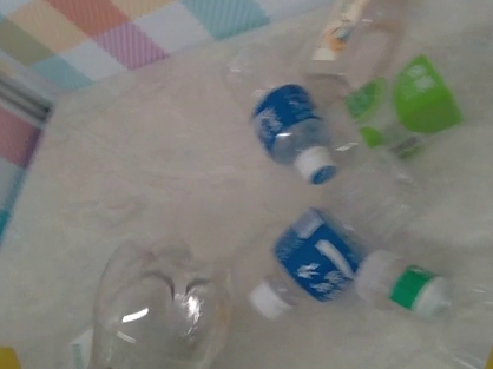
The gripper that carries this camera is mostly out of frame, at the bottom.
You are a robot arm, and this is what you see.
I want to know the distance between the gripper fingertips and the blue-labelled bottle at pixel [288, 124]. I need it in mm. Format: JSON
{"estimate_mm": 333}

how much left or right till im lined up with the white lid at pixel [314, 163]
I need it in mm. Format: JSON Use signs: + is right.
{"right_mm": 57}

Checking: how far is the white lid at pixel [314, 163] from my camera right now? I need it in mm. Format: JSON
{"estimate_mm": 402}

